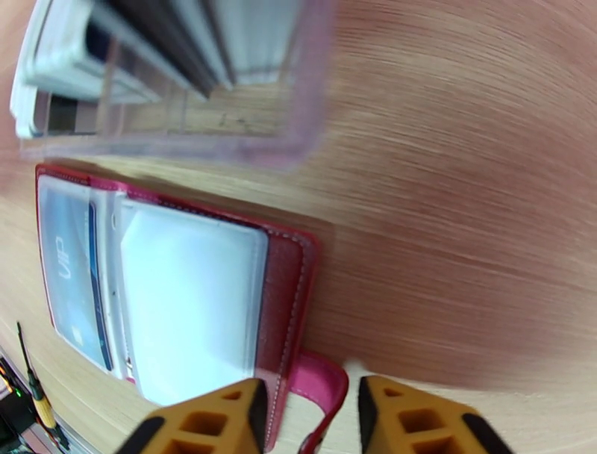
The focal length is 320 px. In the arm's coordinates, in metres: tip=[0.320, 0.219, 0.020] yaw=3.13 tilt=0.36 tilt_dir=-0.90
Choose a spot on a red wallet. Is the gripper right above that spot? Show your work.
Red wallet: pixel (291, 369)
Going straight down, the gripper lands at: (322, 374)
Error right in the picture ≈ -0.011 m
Error up in the picture ≈ 0.001 m
Picture right, in the arm's axes = (cos(yaw), sin(yaw)) = (cos(3.13), sin(3.13)) = (-1.000, 0.012)
Picture up, in the arm's axes = (-sin(yaw), cos(yaw)) = (-0.012, -1.000)
Move = error right × picture right + error up × picture up = -0.011 × (-1.000, 0.012) + 0.001 × (-0.012, -1.000) = (0.011, -0.001) m
Target = tip + move = (0.320, 0.219) + (0.011, -0.001) = (0.331, 0.218) m
Distance to move = √(0.011² + (-0.001)²) = 0.011 m
Lined up (within 0.02 m)? 0.011 < 0.02, so yes
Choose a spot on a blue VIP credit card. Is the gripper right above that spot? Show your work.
Blue VIP credit card: pixel (67, 215)
Going straight down, the gripper lands at: (322, 374)
Error right in the picture ≈ -0.112 m
Error up in the picture ≈ 0.055 m
Picture right, in the arm's axes = (cos(yaw), sin(yaw)) = (cos(3.13), sin(3.13)) = (-1.000, 0.012)
Picture up, in the arm's axes = (-sin(yaw), cos(yaw)) = (-0.012, -1.000)
Move = error right × picture right + error up × picture up = -0.112 × (-1.000, 0.012) + 0.055 × (-0.012, -1.000) = (0.111, -0.056) m
Target = tip + move = (0.320, 0.219) + (0.111, -0.056) = (0.431, 0.163) m
Distance to move = √(0.111² + (-0.056)²) = 0.124 m
Lined up (within 0.02 m)? 0.124 ≥ 0.02, so no
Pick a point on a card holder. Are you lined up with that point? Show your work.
Card holder: pixel (135, 331)
Going straight down, the gripper lands at: (322, 374)
Error right in the picture ≈ -0.078 m
Error up in the picture ≈ 0.005 m
Picture right, in the arm's axes = (cos(yaw), sin(yaw)) = (cos(3.13), sin(3.13)) = (-1.000, 0.012)
Picture up, in the arm's axes = (-sin(yaw), cos(yaw)) = (-0.012, -1.000)
Move = error right × picture right + error up × picture up = -0.078 × (-1.000, 0.012) + 0.005 × (-0.012, -1.000) = (0.078, -0.006) m
Target = tip + move = (0.320, 0.219) + (0.078, -0.006) = (0.398, 0.213) m
Distance to move = √(0.078² + (-0.006)²) = 0.078 m
Lined up (within 0.02 m)? 0.078 ≥ 0.02, so no
